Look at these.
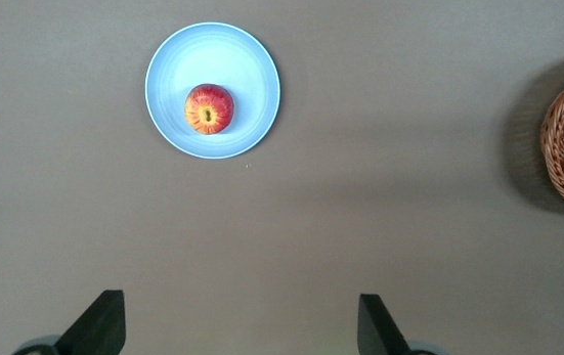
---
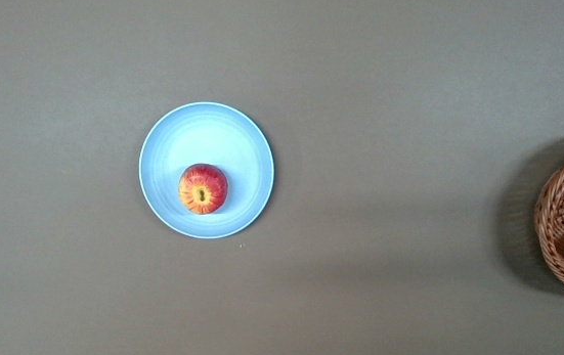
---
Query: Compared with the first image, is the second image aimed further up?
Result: Yes
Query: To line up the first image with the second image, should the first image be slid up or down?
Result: Down
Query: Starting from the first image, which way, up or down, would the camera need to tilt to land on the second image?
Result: Up
